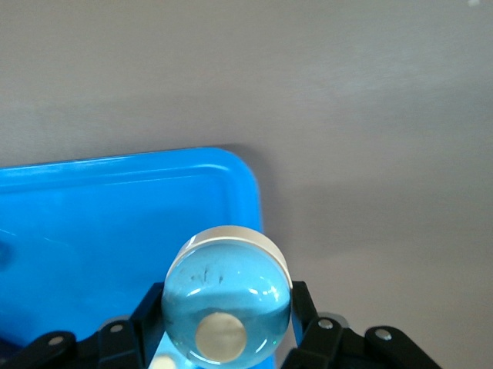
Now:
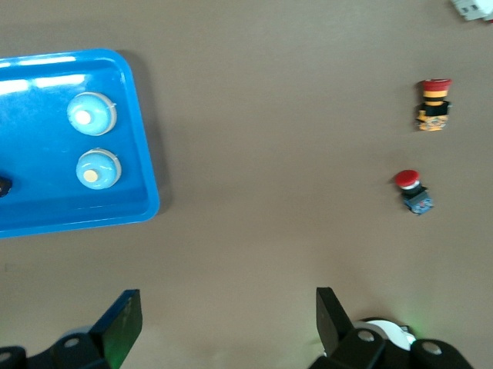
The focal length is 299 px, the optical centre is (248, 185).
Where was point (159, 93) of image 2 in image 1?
[292, 215]
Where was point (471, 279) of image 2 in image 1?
out of view
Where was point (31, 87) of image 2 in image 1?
[77, 204]
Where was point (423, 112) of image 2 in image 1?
out of view
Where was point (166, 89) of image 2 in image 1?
[304, 209]
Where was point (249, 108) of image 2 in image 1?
[446, 242]
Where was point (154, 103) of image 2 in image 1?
[280, 231]
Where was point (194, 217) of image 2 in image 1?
out of view
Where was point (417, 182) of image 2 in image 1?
out of view
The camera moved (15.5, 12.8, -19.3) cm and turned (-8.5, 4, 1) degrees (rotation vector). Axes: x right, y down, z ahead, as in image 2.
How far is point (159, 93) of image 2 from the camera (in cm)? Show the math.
In image 1: (292, 215)
Lens distortion: small
Without the rotation = (292, 215) rotated by (8.5, -4, -1) degrees = (271, 170)
Parallax in x = 271 - 159 = 112 px
Pixels from centre = 271 - 248 = 23 px
Depth = (focal length * move right - pixels from centre * move ahead) / parallax = (299 * 15.5 - 23 * (-19.3)) / 112 = (4634.5 - (-443.9)) / 112 = 5078.4 / 112 = 45.3 cm
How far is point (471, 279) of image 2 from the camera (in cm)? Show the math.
In image 1: out of view, so can't triangulate
Depth: about 61.4 cm
